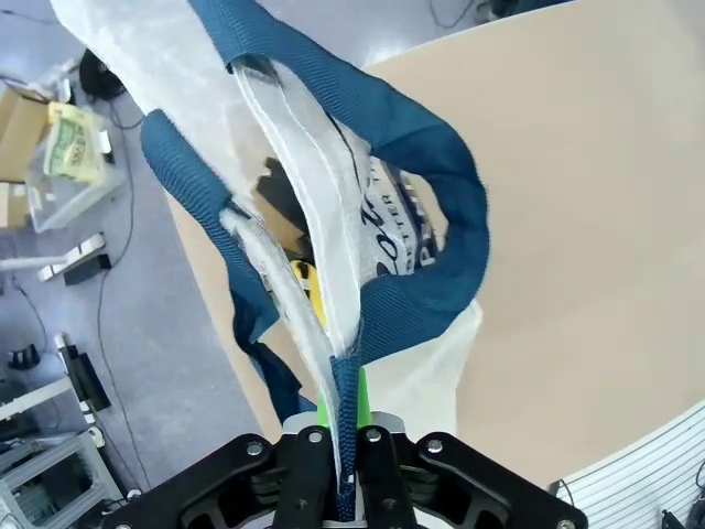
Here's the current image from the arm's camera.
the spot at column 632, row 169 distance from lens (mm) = 391
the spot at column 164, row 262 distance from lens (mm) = 1457
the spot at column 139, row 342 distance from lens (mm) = 1516
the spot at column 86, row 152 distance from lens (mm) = 1250
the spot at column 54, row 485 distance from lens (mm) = 1370
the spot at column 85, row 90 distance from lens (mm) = 1437
